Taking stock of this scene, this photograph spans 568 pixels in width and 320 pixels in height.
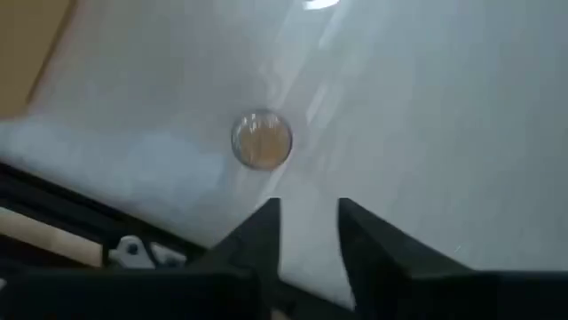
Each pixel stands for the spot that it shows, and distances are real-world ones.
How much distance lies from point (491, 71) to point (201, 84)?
0.814ft

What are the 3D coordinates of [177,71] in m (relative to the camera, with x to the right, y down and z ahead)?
(-0.081, -0.068, 0.214)

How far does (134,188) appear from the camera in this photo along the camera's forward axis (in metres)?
0.229

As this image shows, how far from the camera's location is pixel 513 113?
26.2cm

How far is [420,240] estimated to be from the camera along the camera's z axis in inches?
11.00

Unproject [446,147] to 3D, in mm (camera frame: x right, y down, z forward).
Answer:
(147, -14, 261)

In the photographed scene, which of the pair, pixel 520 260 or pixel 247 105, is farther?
pixel 520 260

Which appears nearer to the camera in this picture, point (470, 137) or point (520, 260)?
point (470, 137)

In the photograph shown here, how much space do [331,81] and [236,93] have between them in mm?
77

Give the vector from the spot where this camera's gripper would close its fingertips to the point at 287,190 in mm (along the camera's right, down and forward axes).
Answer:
(-9, 5, 139)

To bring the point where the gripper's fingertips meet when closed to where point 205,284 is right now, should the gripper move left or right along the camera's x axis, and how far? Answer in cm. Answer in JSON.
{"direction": "left", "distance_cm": 1.9}

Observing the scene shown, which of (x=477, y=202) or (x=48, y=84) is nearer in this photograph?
(x=48, y=84)

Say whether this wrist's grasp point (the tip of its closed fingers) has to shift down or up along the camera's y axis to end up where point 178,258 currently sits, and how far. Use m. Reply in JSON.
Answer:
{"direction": "down", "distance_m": 0.055}

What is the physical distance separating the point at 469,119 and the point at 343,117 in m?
0.118

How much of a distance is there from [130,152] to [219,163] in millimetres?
69

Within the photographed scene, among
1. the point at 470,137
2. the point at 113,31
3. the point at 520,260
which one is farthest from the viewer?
the point at 520,260

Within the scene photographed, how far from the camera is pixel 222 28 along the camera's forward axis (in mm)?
212

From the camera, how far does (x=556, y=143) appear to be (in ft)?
0.907

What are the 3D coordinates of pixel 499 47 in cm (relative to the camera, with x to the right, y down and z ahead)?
(18.5, -9.9, 24.6)

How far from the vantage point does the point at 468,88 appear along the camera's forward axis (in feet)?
0.822

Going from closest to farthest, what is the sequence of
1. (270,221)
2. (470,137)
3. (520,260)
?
1. (270,221)
2. (470,137)
3. (520,260)

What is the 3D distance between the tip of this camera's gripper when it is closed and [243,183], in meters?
0.140

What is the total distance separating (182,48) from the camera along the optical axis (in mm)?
211

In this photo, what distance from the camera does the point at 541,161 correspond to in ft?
0.915

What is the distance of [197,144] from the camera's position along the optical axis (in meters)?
0.229

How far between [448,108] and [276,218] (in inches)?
9.00

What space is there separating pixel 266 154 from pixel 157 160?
0.342 ft
